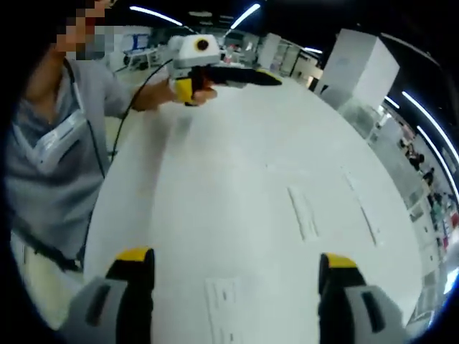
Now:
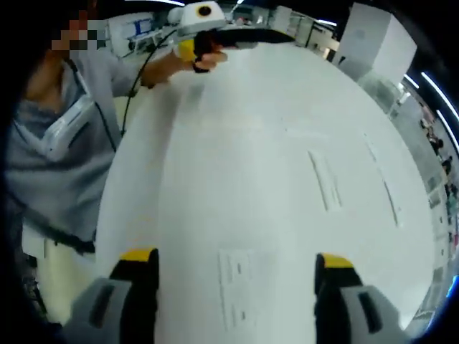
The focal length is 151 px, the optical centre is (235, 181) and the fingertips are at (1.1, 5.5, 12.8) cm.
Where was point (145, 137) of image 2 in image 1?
[134, 162]
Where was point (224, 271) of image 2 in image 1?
[211, 299]
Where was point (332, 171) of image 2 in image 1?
[310, 205]
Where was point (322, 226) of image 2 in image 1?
[300, 255]
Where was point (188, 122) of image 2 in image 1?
[177, 155]
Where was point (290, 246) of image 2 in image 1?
[271, 275]
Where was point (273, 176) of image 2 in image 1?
[254, 212]
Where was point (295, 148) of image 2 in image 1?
[275, 185]
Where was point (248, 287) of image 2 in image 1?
[234, 312]
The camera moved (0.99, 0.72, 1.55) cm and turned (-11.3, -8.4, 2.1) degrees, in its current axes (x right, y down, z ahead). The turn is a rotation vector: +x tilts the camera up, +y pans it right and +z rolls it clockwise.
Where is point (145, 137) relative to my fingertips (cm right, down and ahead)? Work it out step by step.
Match in image 1: (134, 162)
Lens distortion: too large to triangulate
Depth by eye ≈ 21.1 cm
Right of the camera ≈ -15.1 cm
Down from the camera ≈ -7.4 cm
From the fingertips = (right, down, depth) - fingertips = (-15.1, -7.4, 21.1) - (1.1, 5.5, 12.8) = (-16.2, -12.9, 8.3) cm
Would closing now pinch that exact spot? no
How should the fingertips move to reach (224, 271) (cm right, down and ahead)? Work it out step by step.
Match in image 1: (211, 299)
Lens distortion: too large to triangulate
Depth by eye ≈ 14.1 cm
Right of the camera ≈ -1.1 cm
Down from the camera ≈ 9.7 cm
From the fingertips = (right, down, depth) - fingertips = (-1.1, 9.7, 14.1) - (1.1, 5.5, 12.8) = (-2.2, 4.2, 1.3) cm
Would closing now pinch that exact spot? no
